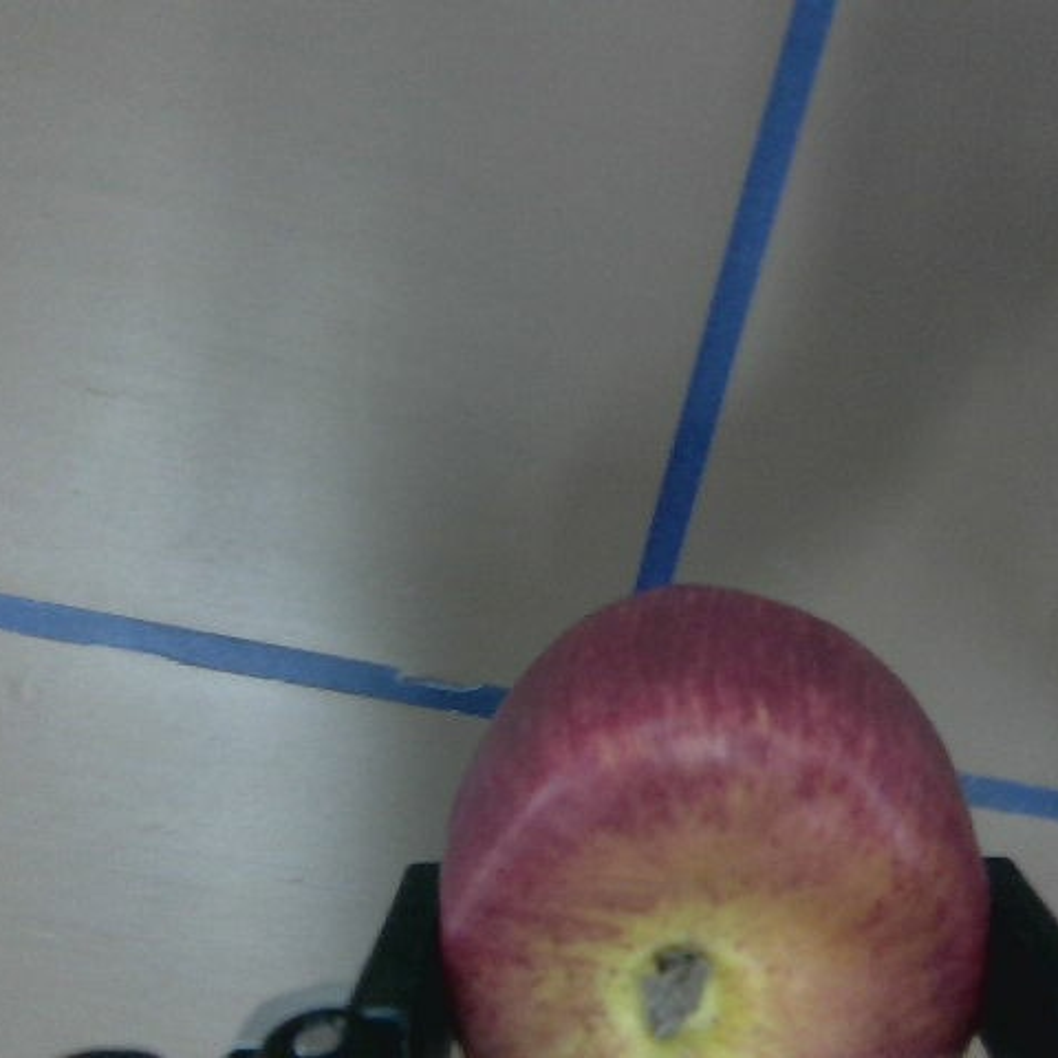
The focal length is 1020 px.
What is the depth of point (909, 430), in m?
0.274
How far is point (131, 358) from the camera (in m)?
0.252
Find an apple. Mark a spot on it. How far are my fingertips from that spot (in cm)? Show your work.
Where the fingertips would meet: pixel (704, 899), depth ≈ 16.0 cm
Apple: pixel (710, 854), depth ≈ 11.9 cm
Ahead = object depth − fingertip depth = 11.9 − 16.0 = -4.1 cm
Right of the fingertips ≈ -0.3 cm
Down from the fingertips ≈ -2.0 cm
Straight-line distance = √(ahead² + right² + down²) = √((-4.1)² + (-0.3)² + (-2.0)²) = 4.6 cm
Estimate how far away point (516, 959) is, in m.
0.123
